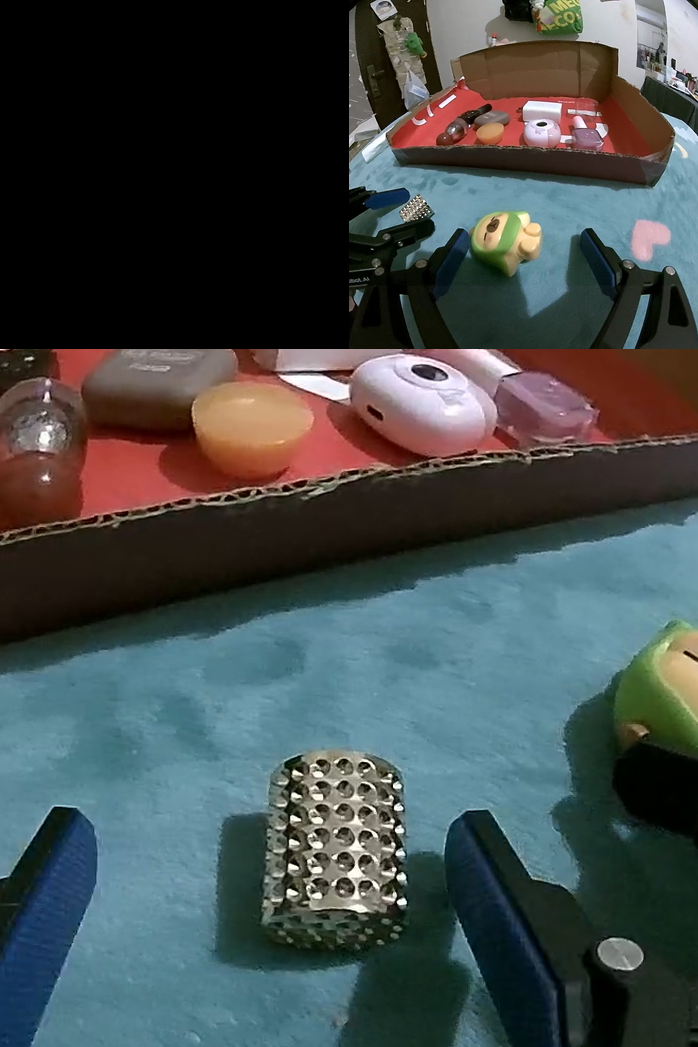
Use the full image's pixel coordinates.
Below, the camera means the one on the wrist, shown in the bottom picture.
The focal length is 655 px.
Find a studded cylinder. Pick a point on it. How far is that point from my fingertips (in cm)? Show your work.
Where the fingertips would meet: at (264, 823), depth ≈ 13.1 cm
Studded cylinder: at (339, 859), depth ≈ 10.4 cm
Forward = object depth - fingertip depth = 10.4 - 13.1 = -2.7 cm
Right of the fingertips ≈ 1.2 cm
Down from the fingertips ≈ 0.0 cm
Distance = √(forward² + right² + down²) = √((-2.7)² + 1.2² + 0.0²) = 3.0 cm
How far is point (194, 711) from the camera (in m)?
0.144
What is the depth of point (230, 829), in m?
0.127
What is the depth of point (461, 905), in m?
0.104
